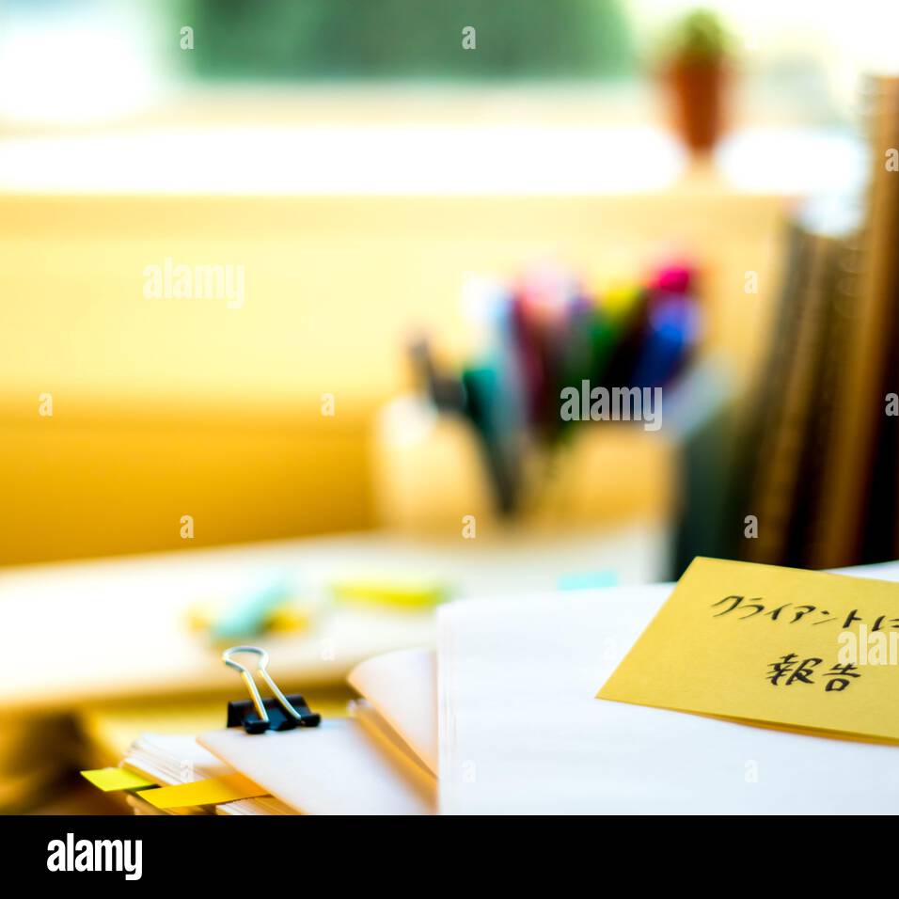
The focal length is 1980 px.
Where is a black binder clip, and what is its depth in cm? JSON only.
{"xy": [263, 707], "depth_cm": 43.5}
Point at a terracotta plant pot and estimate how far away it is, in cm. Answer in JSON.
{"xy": [698, 101], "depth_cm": 130.6}
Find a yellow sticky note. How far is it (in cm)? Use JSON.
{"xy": [822, 654], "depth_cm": 40.8}
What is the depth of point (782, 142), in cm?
146.9
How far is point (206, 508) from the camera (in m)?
1.314
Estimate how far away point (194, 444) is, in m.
1.325
